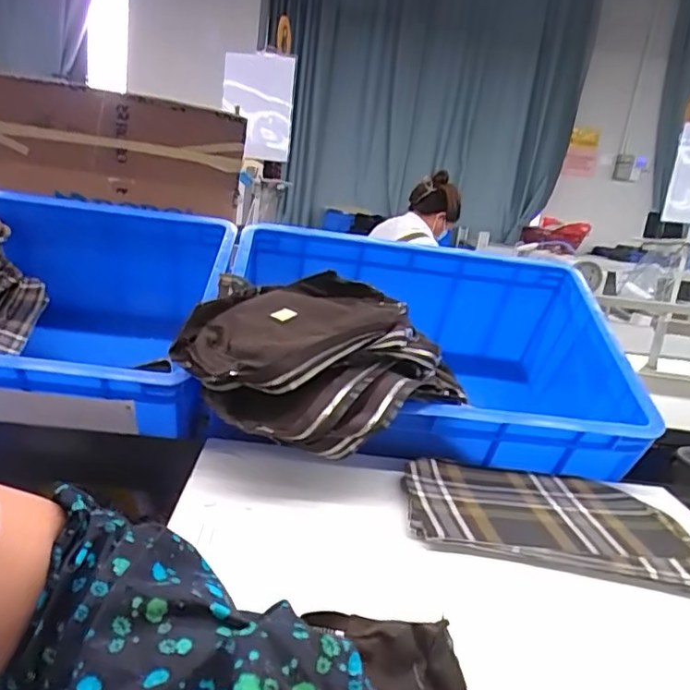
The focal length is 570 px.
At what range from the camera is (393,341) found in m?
0.619

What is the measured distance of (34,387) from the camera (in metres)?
0.593

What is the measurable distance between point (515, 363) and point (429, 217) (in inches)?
51.94

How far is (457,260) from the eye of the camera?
88.5cm

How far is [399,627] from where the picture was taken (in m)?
0.361

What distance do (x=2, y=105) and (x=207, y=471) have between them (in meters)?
0.644

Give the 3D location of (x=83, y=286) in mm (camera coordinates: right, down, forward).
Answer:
(-401, -89, 865)

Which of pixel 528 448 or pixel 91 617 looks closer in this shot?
pixel 91 617

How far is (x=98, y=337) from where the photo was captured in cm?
88.0

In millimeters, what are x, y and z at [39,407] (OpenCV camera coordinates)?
(-331, 68, 605)

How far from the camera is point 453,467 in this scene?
618mm

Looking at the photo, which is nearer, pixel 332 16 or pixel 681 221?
pixel 681 221

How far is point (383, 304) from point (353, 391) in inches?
6.77

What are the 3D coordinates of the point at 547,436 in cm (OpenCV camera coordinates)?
(22.9, 10.4, 65.8)

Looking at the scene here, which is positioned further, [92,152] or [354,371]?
[92,152]

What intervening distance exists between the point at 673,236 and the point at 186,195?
166.0 centimetres

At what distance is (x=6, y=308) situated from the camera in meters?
0.740

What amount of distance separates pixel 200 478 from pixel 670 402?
0.824 metres

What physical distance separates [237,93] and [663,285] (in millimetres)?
1925

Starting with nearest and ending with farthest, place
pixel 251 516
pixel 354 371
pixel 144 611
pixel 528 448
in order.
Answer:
pixel 144 611 < pixel 251 516 < pixel 354 371 < pixel 528 448

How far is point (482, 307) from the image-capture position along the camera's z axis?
37.39 inches

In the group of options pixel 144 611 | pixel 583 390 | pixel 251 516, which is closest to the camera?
pixel 144 611

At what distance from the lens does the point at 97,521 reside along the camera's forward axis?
0.304 meters
